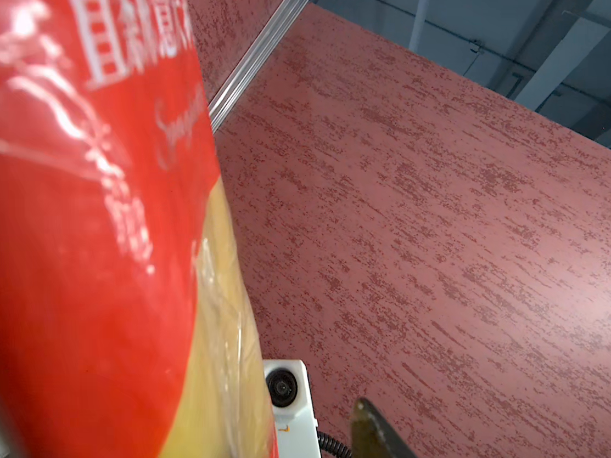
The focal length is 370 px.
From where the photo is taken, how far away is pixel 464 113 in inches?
30.74

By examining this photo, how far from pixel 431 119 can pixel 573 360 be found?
0.444 meters

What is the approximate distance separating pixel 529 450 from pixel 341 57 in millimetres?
743

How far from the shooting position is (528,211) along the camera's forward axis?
0.742 m

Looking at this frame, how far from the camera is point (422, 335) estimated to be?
726 mm

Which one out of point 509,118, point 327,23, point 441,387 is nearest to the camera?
point 441,387

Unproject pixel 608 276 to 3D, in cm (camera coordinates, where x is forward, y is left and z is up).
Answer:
(71.6, -48.0, -6.8)

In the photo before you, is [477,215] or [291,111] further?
[291,111]

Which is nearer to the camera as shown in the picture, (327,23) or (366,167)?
(366,167)

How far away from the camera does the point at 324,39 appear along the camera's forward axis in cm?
83.9

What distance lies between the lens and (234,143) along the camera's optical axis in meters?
0.821

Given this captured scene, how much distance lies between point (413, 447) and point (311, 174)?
0.494m

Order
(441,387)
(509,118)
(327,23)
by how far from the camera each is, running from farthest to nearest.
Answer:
(327,23)
(509,118)
(441,387)

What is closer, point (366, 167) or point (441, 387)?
point (441, 387)

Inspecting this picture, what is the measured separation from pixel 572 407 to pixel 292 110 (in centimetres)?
68.4

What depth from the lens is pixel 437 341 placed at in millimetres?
722

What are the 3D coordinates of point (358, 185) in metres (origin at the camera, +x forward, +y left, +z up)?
(0.779, -0.099, 0.083)

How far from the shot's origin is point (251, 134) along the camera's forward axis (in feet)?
2.692

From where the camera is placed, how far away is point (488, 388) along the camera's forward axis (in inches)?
27.75

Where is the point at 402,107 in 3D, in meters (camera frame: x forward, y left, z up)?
(0.795, -0.189, 0.233)

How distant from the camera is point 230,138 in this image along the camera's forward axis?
824 millimetres

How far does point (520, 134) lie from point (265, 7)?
551 mm

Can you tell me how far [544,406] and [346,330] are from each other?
317 mm
